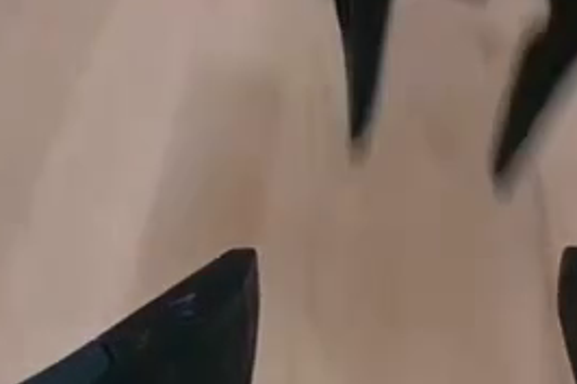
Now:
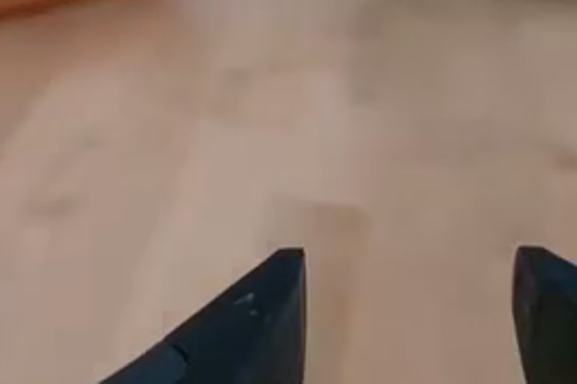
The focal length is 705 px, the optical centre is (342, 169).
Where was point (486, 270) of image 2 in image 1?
[404, 156]
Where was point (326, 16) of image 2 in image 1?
out of view
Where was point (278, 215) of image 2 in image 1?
[204, 90]
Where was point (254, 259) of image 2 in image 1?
[178, 134]
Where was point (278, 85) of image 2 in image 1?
out of view
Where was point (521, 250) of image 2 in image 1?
on the gripper
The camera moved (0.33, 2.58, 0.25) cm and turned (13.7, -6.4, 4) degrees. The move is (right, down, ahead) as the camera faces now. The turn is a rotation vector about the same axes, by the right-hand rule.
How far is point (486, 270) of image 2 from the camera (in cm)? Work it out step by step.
Match in image 1: (404, 156)
Lens distortion: small
Without the rotation = (404, 156) rotated by (-13.7, 6.4, -4) degrees = (492, 321)
Disparity in y = 321 - 270 = 51 px
Pixels from centre = 321 - 169 = 152 px
Depth = (focal length * move down - pixels from centre * move ahead) / disparity = (705 * 2.58 - 152 * 0.25) / 51 = (1818.9 - 38) / 51 = 1780.9 / 51 = 34.9 cm
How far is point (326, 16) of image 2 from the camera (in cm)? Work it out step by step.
Match in image 1: out of view, so can't triangulate
Depth by eye: about 49.5 cm
